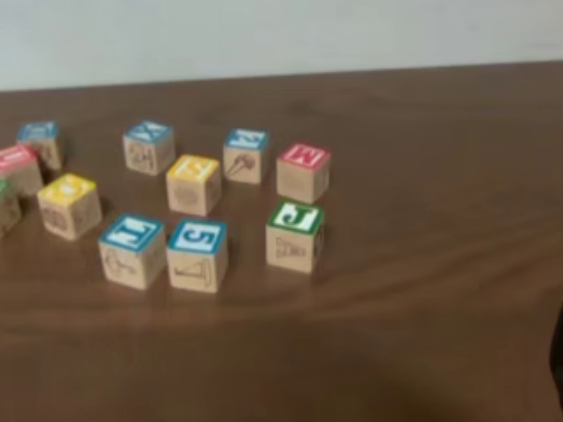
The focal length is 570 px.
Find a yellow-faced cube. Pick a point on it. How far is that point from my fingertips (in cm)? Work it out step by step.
Where the fingertips would meet: at (246, 366), depth ~ 9.5 cm
Yellow-faced cube: at (67, 197), depth ~ 37.9 cm
Ahead = object depth - fingertip depth = 37.9 - 9.5 = 28.4 cm
Right of the fingertips ~ -11.9 cm
Down from the fingertips ~ -0.8 cm
Straight-line distance = sqrt(ahead**2 + right**2 + down**2) = sqrt(28.4**2 + (-11.9)**2 + (-0.8)**2) = 30.8 cm
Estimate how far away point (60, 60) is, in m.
0.595
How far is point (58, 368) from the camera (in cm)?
29.8
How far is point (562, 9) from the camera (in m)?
0.599
